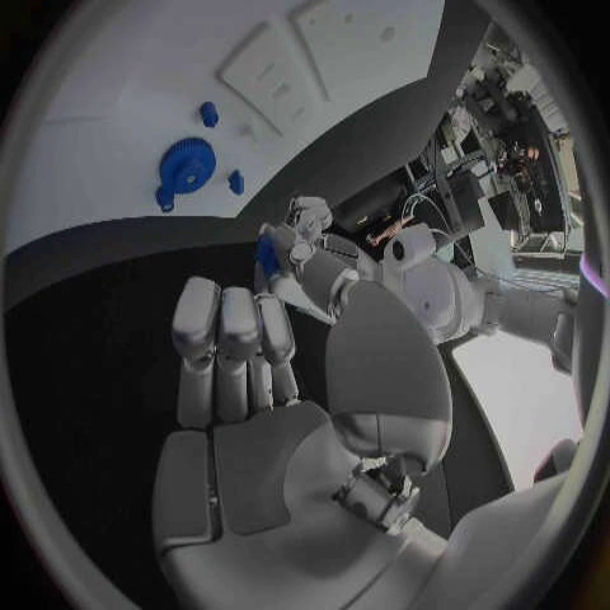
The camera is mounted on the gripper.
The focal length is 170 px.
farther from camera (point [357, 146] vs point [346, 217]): point [346, 217]
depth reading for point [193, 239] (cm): 30.5
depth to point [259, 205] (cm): 34.2
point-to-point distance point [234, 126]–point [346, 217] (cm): 184.2
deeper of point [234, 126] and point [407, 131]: point [407, 131]
